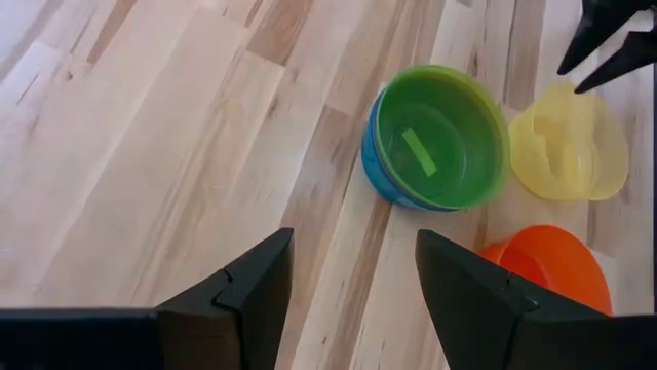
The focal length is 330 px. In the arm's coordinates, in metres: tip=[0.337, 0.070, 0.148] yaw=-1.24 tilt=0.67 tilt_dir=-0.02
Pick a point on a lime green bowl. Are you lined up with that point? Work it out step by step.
Lime green bowl: at (441, 134)
Spot straight below the gripper: (291, 266)
Offset right in the image ≈ 0.134 m
Offset up in the image ≈ 0.120 m
Image right, in the arm's axes = (cos(yaw), sin(yaw)) = (cos(-1.24), sin(-1.24)) = (0.325, -0.946)
Image up, in the arm's axes = (-sin(yaw), cos(yaw)) = (0.946, 0.325)
Move = offset right · image right + offset up · image up = 0.134 · (0.325, -0.946) + 0.120 · (0.946, 0.325) = (0.157, -0.088) m
New position = tip + move = (0.337, 0.070) + (0.157, -0.088) = (0.494, -0.018) m
Distance to move = √(0.157² + (-0.088)²) = 0.180 m
Lined up (within 0.02 m)? 0.180 ≥ 0.02, so no
